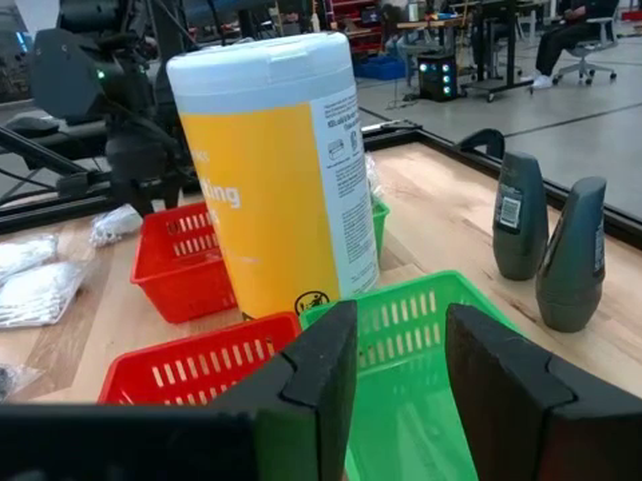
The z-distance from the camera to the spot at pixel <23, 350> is 39.7 centimeters.
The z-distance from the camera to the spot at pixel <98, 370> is 35.5 centimeters.
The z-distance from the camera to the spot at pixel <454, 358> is 9.4 centimeters.
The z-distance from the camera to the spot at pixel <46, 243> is 56.7 centimeters.
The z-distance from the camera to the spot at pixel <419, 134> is 76.7 centimeters.
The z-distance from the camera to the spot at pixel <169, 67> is 23.9 centimeters.
